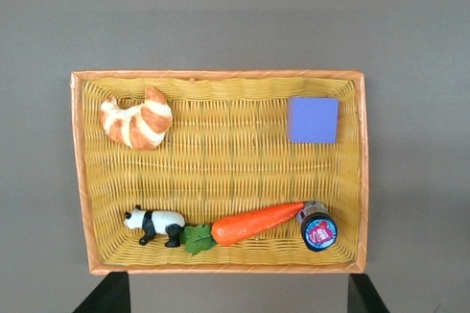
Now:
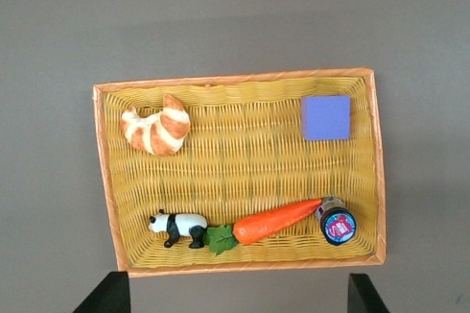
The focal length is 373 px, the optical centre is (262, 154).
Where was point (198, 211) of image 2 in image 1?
[176, 209]
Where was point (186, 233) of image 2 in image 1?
[162, 231]
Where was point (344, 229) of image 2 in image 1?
[325, 236]
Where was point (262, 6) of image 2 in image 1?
[253, 0]
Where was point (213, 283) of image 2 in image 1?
[188, 283]
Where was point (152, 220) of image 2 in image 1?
[128, 216]
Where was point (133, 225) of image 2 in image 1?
[108, 220]
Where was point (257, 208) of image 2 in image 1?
[237, 209]
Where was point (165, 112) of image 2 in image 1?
[146, 105]
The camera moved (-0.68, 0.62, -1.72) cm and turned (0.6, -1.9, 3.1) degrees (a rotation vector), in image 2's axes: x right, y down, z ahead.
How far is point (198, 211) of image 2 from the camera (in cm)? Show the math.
In image 1: (176, 209)
Lens distortion: small
Corrected for the turn = (176, 209) rotated by (-0.6, 1.9, -3.1) degrees = (192, 217)
Parallax in x = 192 - 198 = -6 px, too small to triangulate
Estimated depth ≈ 59.6 cm
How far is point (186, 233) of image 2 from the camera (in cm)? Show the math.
In image 1: (162, 231)
Lens distortion: small
Corrected for the turn = (162, 231) rotated by (-0.6, 1.9, -3.1) degrees = (179, 239)
Parallax in x = 179 - 186 = -7 px, too small to triangulate
Estimated depth ≈ 57.0 cm
